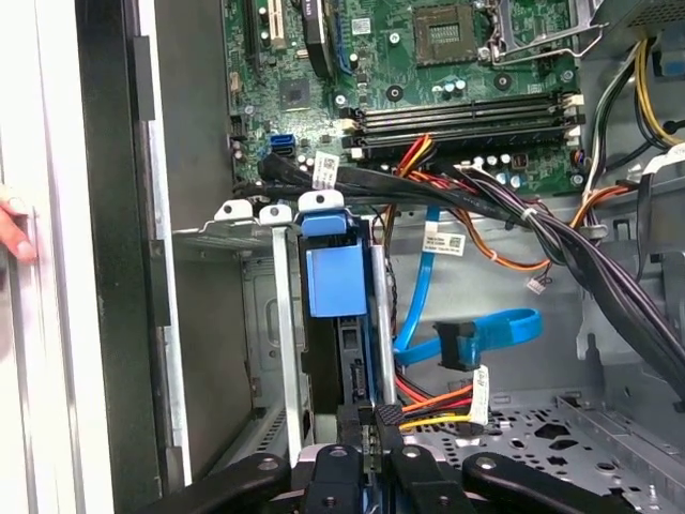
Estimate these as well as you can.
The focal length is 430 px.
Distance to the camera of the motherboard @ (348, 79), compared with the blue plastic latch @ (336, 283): farther.
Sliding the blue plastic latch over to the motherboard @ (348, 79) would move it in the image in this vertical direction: up.
